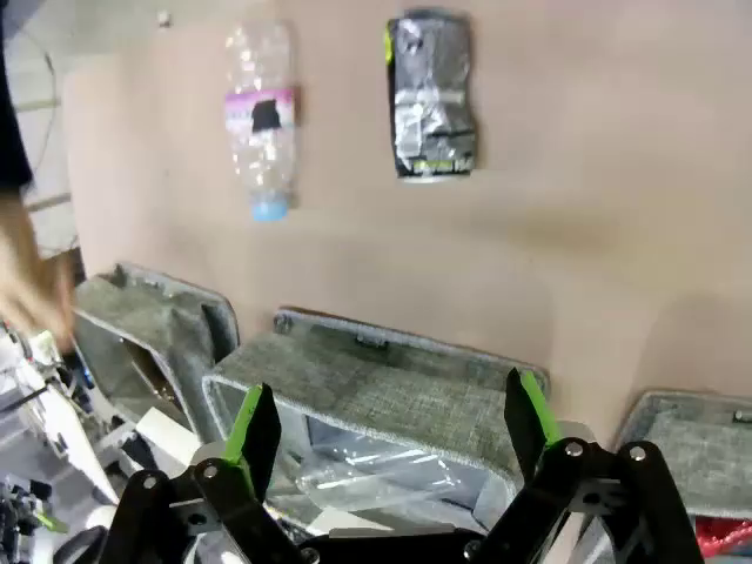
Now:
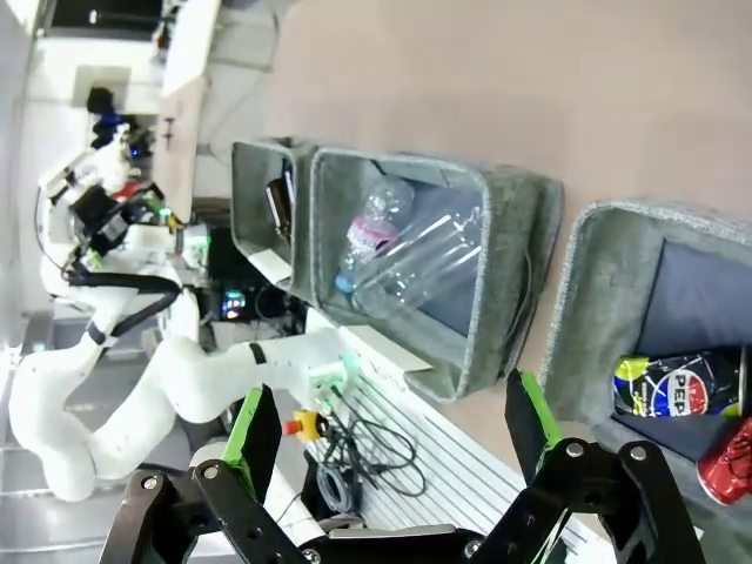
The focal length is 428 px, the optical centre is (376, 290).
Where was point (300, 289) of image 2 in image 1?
hidden
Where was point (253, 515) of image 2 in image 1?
on the gripper
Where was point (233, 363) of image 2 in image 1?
hidden
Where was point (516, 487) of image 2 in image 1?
hidden
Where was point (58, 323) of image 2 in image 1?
out of view
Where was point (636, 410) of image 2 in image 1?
hidden
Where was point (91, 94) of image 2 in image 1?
out of view
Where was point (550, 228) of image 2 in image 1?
hidden
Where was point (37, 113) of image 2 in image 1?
out of view
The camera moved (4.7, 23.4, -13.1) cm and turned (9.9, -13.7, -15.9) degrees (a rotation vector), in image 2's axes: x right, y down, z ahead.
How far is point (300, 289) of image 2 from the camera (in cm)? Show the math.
Match in image 1: hidden, so can't triangulate
Depth ≈ 66.9 cm
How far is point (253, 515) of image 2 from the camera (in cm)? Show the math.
Match in image 1: it moves with the camera, so can't triangulate
Depth ≈ 8.3 cm
